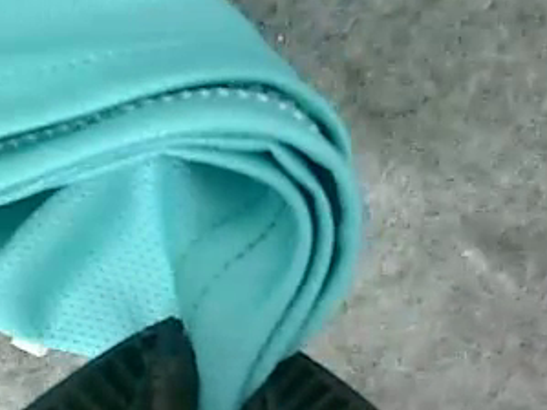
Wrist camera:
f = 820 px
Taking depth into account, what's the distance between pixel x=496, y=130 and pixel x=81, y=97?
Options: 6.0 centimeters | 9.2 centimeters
9.2 centimeters
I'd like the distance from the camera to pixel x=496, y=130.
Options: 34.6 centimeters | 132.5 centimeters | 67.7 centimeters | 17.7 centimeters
17.7 centimeters
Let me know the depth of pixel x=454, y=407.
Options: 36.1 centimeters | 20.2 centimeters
20.2 centimeters
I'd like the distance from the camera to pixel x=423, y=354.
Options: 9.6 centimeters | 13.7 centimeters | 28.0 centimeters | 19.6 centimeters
19.6 centimeters
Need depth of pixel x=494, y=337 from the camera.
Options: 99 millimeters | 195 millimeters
195 millimeters
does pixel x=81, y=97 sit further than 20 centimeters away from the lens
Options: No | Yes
No
